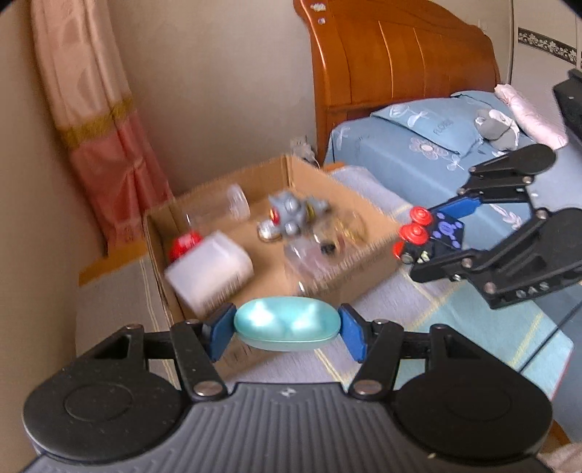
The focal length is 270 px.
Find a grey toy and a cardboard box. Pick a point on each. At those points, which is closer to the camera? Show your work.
Grey toy: at (291, 214), depth ~ 32.1 cm
Cardboard box: at (373, 263), depth ~ 25.9 cm
Compare the depths: 25.9 < 32.1
Answer: cardboard box
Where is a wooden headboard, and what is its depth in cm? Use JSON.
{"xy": [377, 53], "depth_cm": 88.9}
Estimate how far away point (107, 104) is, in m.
0.467
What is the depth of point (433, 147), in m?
0.808
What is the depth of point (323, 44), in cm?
79.3
